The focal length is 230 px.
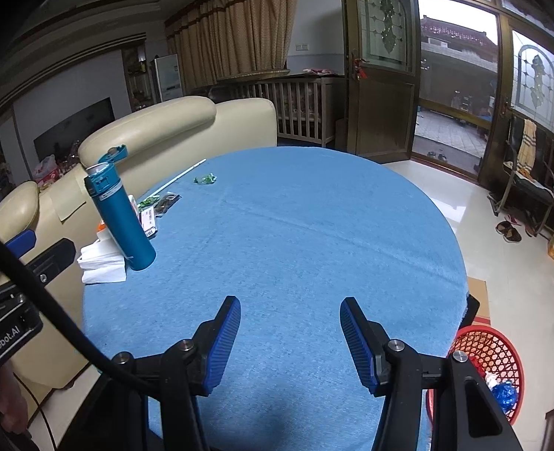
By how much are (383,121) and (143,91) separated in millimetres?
4062

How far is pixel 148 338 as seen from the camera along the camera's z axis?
26.5 cm

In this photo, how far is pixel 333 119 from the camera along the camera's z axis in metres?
2.018

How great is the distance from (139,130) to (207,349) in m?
0.718

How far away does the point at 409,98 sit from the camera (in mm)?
1708

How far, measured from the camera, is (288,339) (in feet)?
0.858

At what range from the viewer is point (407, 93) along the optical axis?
1.666 m

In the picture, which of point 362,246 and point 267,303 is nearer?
point 267,303

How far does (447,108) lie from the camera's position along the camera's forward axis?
65.81 inches

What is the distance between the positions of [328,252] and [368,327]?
0.299m

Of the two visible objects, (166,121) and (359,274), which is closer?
(359,274)

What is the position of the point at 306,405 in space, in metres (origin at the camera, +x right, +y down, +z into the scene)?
(0.030, 0.195, 0.191)

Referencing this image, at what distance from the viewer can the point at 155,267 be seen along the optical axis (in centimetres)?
38.1

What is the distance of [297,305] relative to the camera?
0.301 metres

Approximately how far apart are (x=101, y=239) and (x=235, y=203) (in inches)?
12.68

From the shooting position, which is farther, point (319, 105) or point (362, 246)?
point (319, 105)

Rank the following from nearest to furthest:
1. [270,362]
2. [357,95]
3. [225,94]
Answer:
[270,362] → [357,95] → [225,94]

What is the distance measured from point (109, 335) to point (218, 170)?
562mm

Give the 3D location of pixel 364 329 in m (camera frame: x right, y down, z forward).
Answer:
(0.036, 0.042, 0.082)

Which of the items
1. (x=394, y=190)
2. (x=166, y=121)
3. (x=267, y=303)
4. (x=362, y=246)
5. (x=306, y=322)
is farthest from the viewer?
(x=166, y=121)

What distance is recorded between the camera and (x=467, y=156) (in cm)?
235.7

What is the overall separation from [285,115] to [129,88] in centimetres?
329.0

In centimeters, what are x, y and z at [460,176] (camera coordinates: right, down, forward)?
(205.0, -59.8, 191.9)
